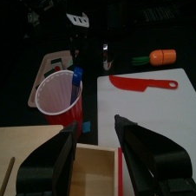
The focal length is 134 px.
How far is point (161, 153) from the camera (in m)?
0.074
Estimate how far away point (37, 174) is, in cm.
7.0
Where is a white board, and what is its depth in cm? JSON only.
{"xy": [155, 112], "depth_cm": 33.3}
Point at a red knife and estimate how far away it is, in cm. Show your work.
Position in the image: (143, 84)
Edges: (111, 82), (177, 87)
Size in the image = √((177 − 111)² + (87 − 82)²) = 66 px
Actual size ≈ 18.1 cm
Depth = focal length × actual size ÷ size in the image = 134 × 18.1 ÷ 66 = 36.7 cm
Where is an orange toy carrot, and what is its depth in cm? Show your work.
Position in the image: (160, 56)
Edges: (133, 59), (175, 56)
Size in the image = √((175 − 133)² + (59 − 56)²) = 42 px
Actual size ≈ 12.3 cm
Depth = focal length × actual size ÷ size in the image = 134 × 12.3 ÷ 42 = 39.2 cm
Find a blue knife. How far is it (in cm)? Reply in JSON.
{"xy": [74, 80], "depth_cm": 19.9}
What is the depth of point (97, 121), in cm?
34.3
